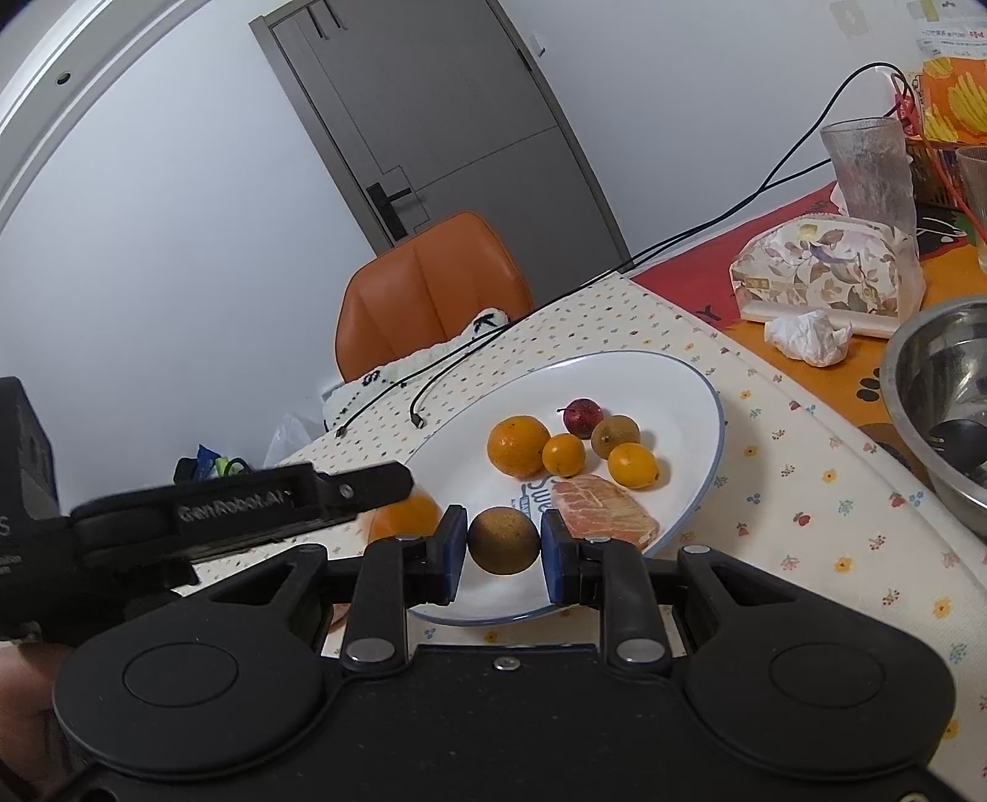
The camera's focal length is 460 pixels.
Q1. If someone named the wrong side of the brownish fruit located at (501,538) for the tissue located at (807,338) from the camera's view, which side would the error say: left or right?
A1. left

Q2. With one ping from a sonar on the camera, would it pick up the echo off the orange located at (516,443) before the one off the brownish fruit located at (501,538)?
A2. no

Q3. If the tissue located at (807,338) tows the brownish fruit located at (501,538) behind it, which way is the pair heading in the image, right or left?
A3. right

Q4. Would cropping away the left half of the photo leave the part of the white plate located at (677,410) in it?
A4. yes

